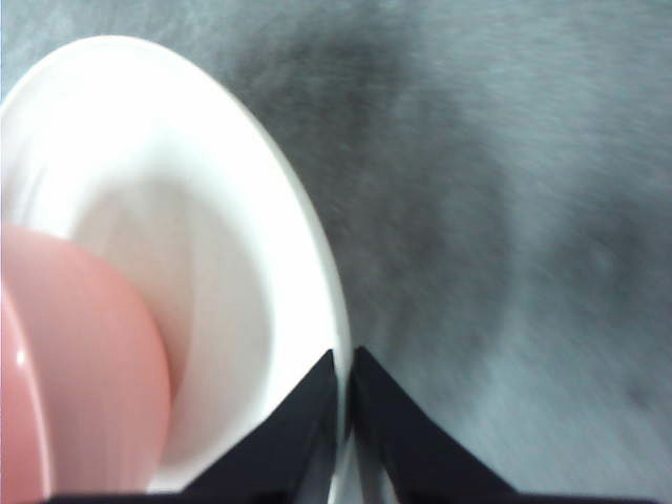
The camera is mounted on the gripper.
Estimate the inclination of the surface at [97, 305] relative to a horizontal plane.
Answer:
about 68 degrees
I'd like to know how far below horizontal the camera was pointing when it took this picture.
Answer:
about 56 degrees
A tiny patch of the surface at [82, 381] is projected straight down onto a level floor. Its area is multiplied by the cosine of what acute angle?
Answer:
about 71 degrees
